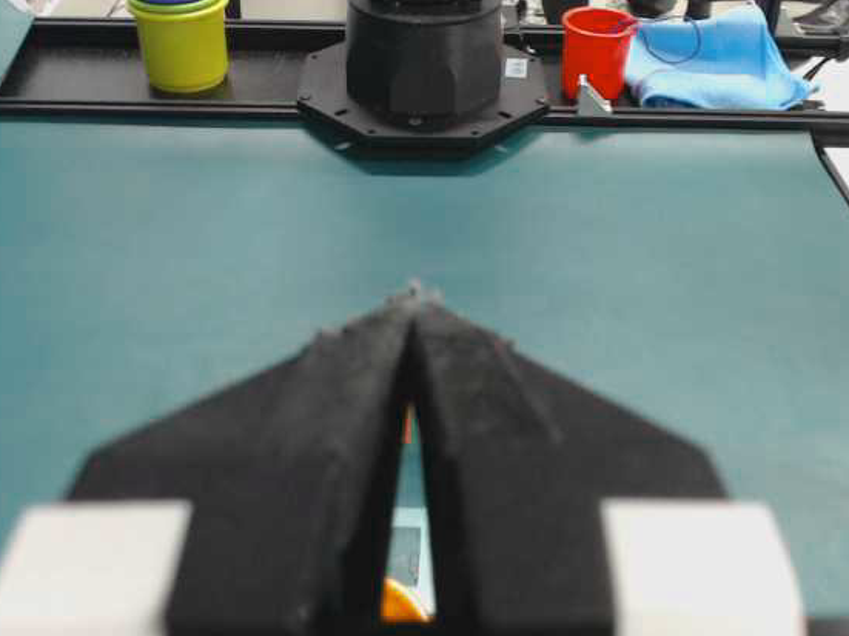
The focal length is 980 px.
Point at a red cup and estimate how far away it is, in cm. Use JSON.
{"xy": [598, 51], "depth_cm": 82.6}
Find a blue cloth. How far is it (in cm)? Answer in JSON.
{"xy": [714, 56], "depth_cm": 88.7}
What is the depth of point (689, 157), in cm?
80.8
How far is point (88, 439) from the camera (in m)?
0.509
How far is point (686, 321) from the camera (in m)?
0.609
